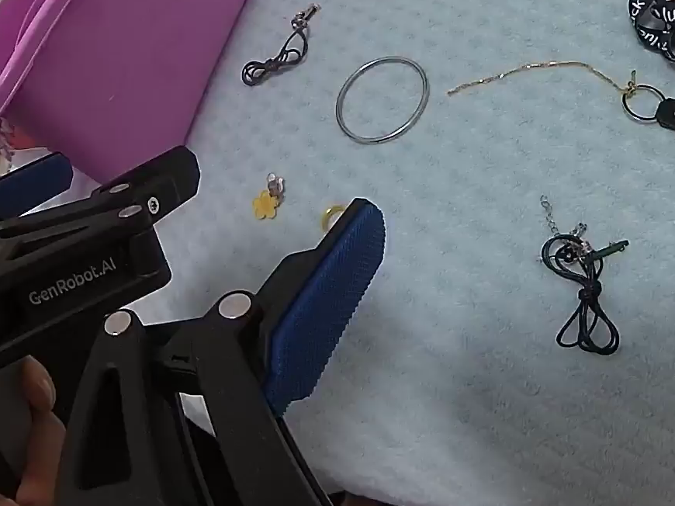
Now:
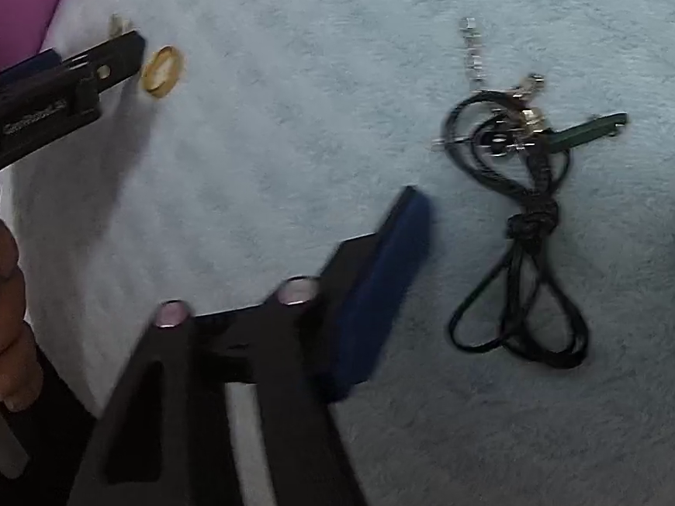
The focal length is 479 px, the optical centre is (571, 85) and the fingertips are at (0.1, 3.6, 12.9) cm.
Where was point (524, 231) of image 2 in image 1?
[586, 295]
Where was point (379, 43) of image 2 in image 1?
[497, 209]
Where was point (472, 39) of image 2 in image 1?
[548, 207]
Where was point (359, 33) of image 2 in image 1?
[484, 204]
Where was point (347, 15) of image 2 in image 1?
[474, 193]
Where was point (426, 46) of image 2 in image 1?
[524, 210]
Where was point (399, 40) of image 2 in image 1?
[509, 207]
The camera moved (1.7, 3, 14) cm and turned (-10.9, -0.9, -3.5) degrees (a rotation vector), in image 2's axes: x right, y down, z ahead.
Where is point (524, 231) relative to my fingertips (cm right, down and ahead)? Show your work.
Same point in image 1: (586, 295)
Lens distortion: significant, but it mostly cancels in the depth
With the camera's turn undone = (586, 295) rotated by (10.9, 0.9, 3.5) degrees = (583, 194)
Parallax in x = 583 - 524 = 59 px
Pixels from centre = 583 - 571 = 12 px
Depth = (focal length · move right - pixels from centre · move ahead) / parallax = (479 · 1.7 - 12 · 14) / 59 = (814.3 - 168) / 59 = 646.3 / 59 = 11.0 cm
Right of the camera ≈ -1.1 cm
Down from the camera ≈ 3.5 cm
From the fingertips = (right, down, depth) - fingertips = (-1.1, 3.5, 11.0) - (0.1, 3.6, 12.9) = (-1.2, -0.1, -1.9) cm
Between the fingers? yes
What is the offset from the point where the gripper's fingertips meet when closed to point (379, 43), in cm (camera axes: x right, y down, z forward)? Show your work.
Same point in image 1: (497, 209)
Lens distortion: small
With the camera's turn undone = (497, 209) rotated by (10.9, 0.9, 3.5) degrees = (502, 111)
Parallax in x = 502 - 379 = 123 px
Pixels from centre = 502 - 571 = -69 px
Depth = (focal length · move right - pixels from centre · move ahead) / parallax = (479 · 1.7 - (-69) · 14) / 123 = (814.3 - (-966)) / 123 = 1780.3 / 123 = 14.5 cm
Right of the camera ≈ -6.2 cm
Down from the camera ≈ -1.3 cm
From the fingertips = (right, down, depth) - fingertips = (-6.2, -1.3, 14.5) - (0.1, 3.6, 12.9) = (-6.3, -4.9, 1.6) cm
Between the fingers? no
